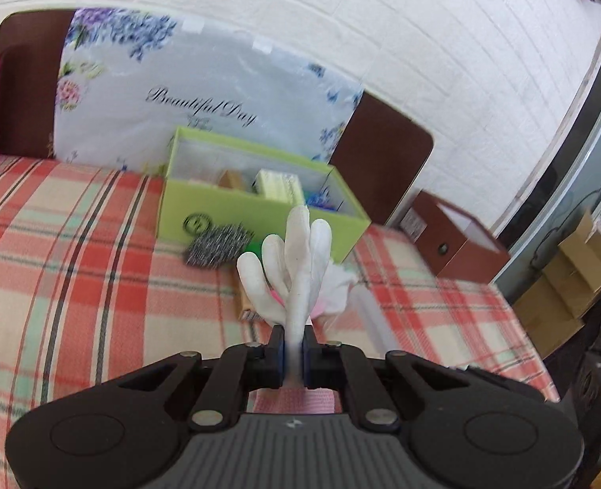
camera to the floral plastic pack located at (202,94) distance pls
[cm] Digits only.

38.1

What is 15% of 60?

15% of 60 is 9.

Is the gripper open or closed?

Closed on a white glove

I'd like the distance from the camera to the spot at (331,297). [cm] Digits only.

34.2

how far away is the spot at (306,135) from the camera in this shot
[cm] Digits only.

47.4

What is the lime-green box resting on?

The plaid cloth

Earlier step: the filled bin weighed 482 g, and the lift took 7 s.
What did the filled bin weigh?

482 g

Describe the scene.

A black gripper holds a white glove above a table covered with a red, white and green plaid cloth. On the table are an open lime-green box with several items inside, a grey scrubber-like tangle and a reddish-brown box. Behind them are a floral plastic sheet reading "Beautiful Day" and a white brick-patterned wall.

